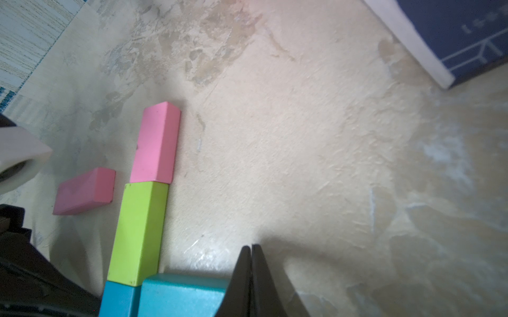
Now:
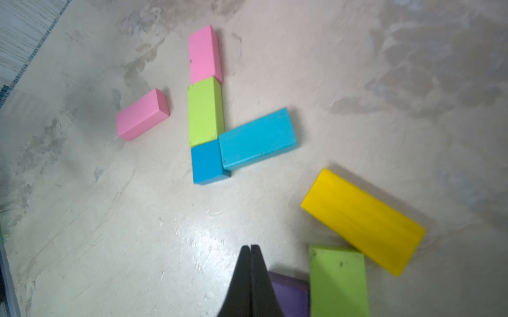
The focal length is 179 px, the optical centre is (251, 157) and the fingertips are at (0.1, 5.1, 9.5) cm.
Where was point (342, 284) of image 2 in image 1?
out of view
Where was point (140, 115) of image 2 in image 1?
[75, 198]
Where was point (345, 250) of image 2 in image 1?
out of view
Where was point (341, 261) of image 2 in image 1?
out of view
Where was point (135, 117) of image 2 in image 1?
[71, 198]
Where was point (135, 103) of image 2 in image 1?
[79, 177]
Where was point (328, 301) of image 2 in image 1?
out of view
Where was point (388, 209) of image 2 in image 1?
out of view
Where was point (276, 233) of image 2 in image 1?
out of view
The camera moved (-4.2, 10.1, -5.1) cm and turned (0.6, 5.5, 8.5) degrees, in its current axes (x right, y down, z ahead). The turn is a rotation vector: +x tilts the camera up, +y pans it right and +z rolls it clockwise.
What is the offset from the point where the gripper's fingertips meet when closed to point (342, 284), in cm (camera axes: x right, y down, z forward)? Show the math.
In image 1: out of view, so can't triangulate
Estimated depth ≈ 10.2 cm
Right of the camera ≈ 5.2 cm
Down from the camera ≈ 6.8 cm
From the fingertips = (right, down, depth) − fingertips = (5.2, 6.8, 10.2) − (0.1, 5.1, 9.5) = (5.1, 1.7, 0.7) cm
Between the fingers? no
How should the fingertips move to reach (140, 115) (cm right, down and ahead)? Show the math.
In image 1: (75, 198)
Lens distortion: small
With the camera's turn undone = (75, 198) rotated by (-0.6, -5.5, -8.5) degrees = (46, 234)
Shift in y = 234 − 115 = 119 px
Pixels from centre = 234 − 157 = 77 px
Depth = (focal length × move down − pixels from centre × move ahead) ÷ shift = (179 × 10.1 − 77 × (-5.1)) ÷ 119 = (1807.9 − (-392.7)) ÷ 119 = 2200.6 ÷ 119 = 18.5 cm
Right of the camera ≈ -11.5 cm
Down from the camera ≈ -4.0 cm
From the fingertips = (right, down, depth) − fingertips = (-11.5, -4.0, 18.5) − (0.1, 5.1, 9.5) = (-11.6, -9.1, 9.0) cm
Between the fingers? no
